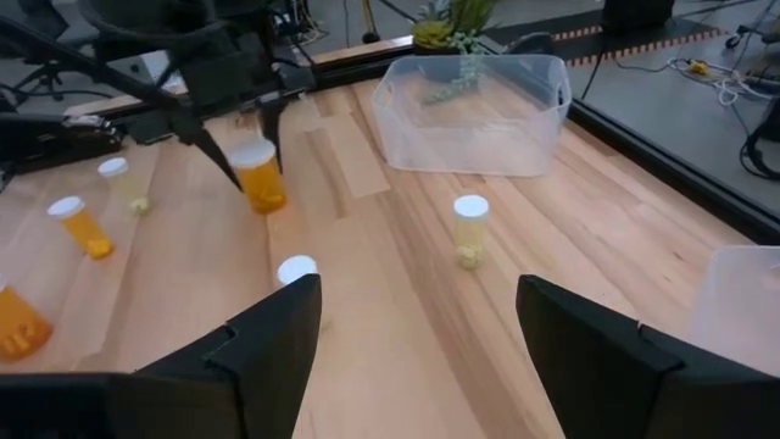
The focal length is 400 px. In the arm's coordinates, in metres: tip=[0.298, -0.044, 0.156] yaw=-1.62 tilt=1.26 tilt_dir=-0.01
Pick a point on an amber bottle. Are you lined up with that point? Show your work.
Amber bottle: at (257, 174)
Spot straight below the gripper: below the image
Gap right in the image ~ -0.154 m
Gap up in the image ~ 0.259 m
Image right, in the arm's axes = (cos(yaw), sin(yaw)) = (cos(-1.62), sin(-1.62)) = (-0.049, -0.999)
Image up, in the arm's axes = (-sin(yaw), cos(yaw)) = (0.999, -0.049)
Move = gap right * image right + gap up * image up = -0.154 * (-0.049, -0.999) + 0.259 * (0.999, -0.049) = (0.266, 0.141) m
Target = tip + move = (0.298, -0.044) + (0.266, 0.141) = (0.564, 0.097) m
Distance to move = sqrt(0.266**2 + 0.141**2) = 0.301 m
Lined up (within 0.02 m)? 0.301 >= 0.02, so no
